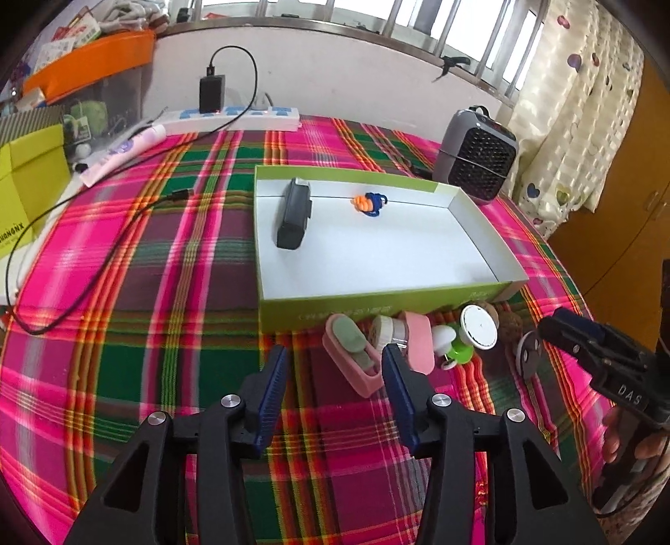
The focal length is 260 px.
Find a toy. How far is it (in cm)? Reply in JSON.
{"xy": [371, 203], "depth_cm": 24.2}
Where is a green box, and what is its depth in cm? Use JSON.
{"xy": [431, 252], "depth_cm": 23.7}
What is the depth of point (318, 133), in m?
0.380
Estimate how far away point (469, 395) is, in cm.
15.4
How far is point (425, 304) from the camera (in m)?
0.173
